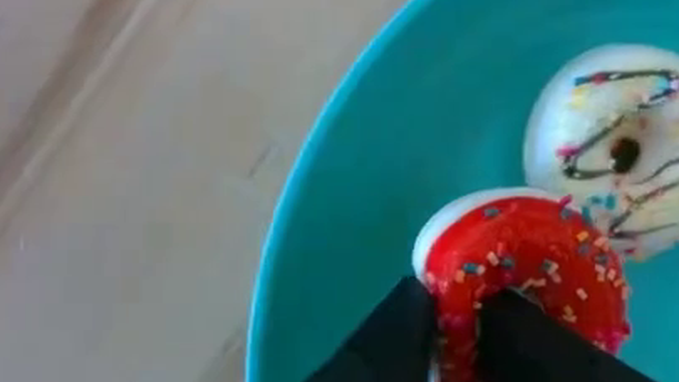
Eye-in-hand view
Measure the straight-line distance from pixel (9, 324) to pixel (213, 103). Give it in m. A rough figure will do. approx. 0.07 m
If I drew a straight line from pixel (446, 134) to pixel (321, 295), how long would it be in m? A rough figure will do. approx. 0.05 m
Which of these two is further from the camera: pixel (213, 103), pixel (508, 304)? pixel (213, 103)
Give me the depth of pixel (160, 364). Give it in m. A rough figure will do. approx. 0.13 m
